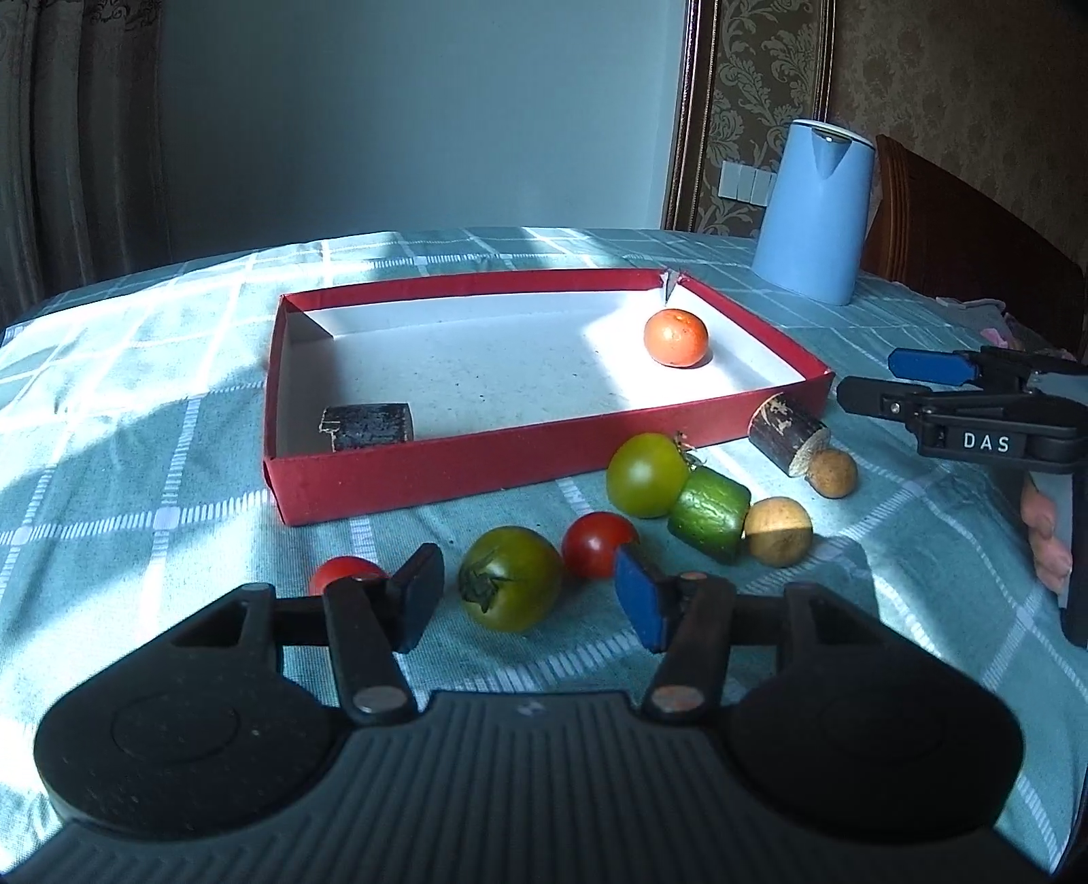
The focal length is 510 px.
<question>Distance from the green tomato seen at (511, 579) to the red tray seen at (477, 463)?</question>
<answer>approximately 61 millimeters</answer>
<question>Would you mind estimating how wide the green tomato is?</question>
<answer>approximately 32 millimeters</answer>
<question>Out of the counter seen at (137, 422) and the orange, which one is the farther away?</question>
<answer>the orange</answer>
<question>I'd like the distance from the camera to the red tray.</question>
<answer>approximately 196 millimeters</answer>
